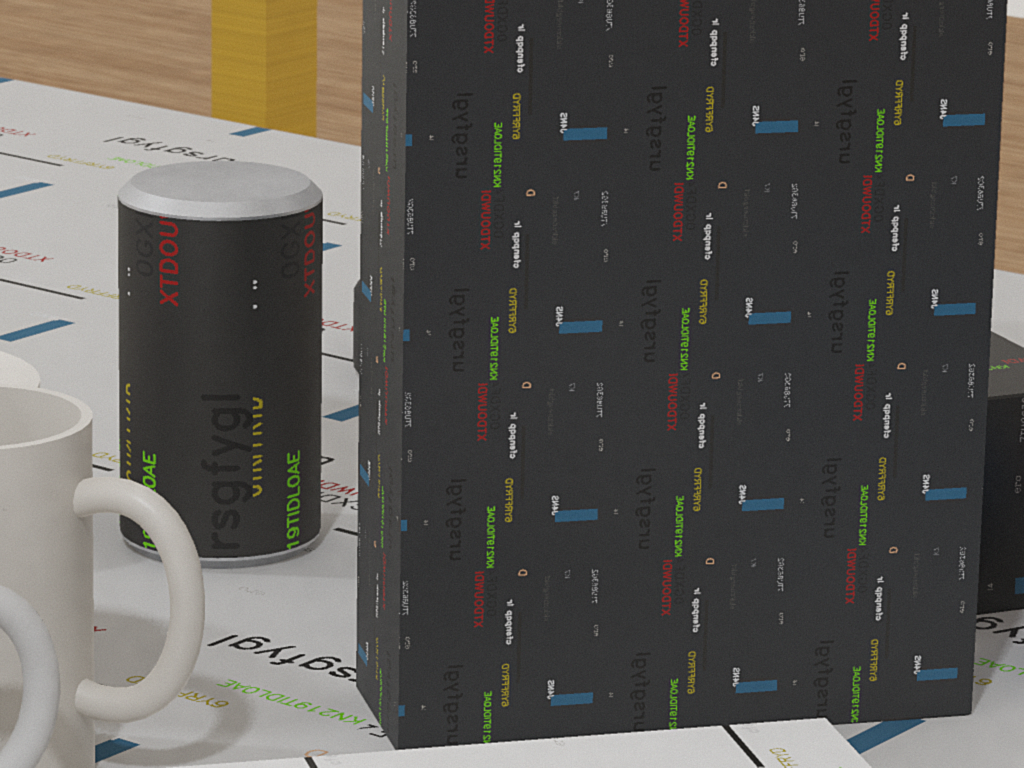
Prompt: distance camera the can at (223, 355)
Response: about 5ft

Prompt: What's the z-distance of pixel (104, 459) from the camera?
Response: about 5ft

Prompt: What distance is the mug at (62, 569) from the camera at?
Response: about 4ft

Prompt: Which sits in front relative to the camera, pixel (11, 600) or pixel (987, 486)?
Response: pixel (11, 600)

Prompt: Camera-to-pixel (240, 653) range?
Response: about 4ft

